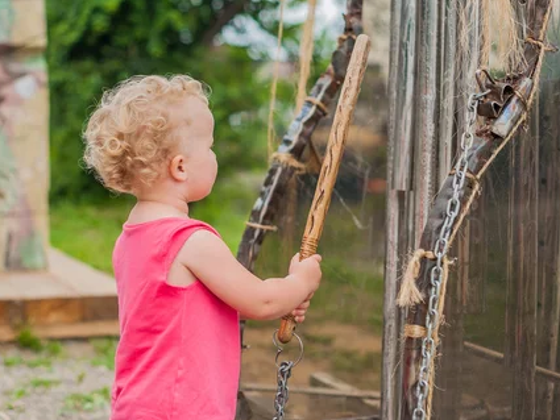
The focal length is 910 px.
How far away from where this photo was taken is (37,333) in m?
5.27

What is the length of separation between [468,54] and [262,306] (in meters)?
0.93

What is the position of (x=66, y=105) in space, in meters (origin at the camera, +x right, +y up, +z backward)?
(-2.56, 1.25, -10.74)

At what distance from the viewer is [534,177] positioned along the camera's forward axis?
8.76ft

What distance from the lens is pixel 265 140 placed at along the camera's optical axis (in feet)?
33.3

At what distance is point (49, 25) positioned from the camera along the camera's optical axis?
1057cm

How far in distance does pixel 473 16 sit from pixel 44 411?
2820mm

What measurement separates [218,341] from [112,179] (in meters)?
0.46

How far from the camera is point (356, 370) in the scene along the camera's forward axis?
4.15m

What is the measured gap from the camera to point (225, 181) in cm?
1107

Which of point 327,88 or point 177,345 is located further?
point 327,88

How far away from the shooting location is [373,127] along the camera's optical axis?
416cm

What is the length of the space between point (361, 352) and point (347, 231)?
23.4 inches

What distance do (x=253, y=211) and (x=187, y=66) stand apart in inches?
292

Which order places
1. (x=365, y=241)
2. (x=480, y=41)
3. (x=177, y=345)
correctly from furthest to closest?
(x=365, y=241) > (x=480, y=41) > (x=177, y=345)

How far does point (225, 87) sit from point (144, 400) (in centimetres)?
816

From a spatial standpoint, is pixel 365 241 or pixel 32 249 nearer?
pixel 365 241

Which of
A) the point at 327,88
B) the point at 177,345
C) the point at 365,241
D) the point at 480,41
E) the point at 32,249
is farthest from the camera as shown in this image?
the point at 32,249

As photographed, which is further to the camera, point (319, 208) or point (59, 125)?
point (59, 125)

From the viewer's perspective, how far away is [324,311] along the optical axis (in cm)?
398

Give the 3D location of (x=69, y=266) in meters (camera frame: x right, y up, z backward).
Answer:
(-1.45, -0.39, -6.19)

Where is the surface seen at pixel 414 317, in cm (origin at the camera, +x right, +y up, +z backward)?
(31, -25, -214)

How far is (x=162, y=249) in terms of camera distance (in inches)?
80.6
